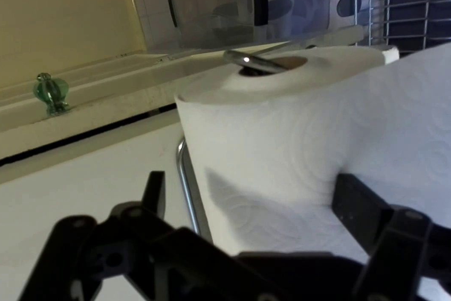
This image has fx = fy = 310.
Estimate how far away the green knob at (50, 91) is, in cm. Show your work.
True size ≈ 3.3 cm
Edge pixels: (50, 115), (51, 77)
Size in pixels = √((51 - 50)² + (115 - 77)²) = 38 px
Distance from the camera = focal length × true size / size in pixels = 310 × 3.3 / 38 = 26.9 cm
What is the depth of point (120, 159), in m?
0.254
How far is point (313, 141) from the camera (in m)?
0.149
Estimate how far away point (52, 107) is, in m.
0.279
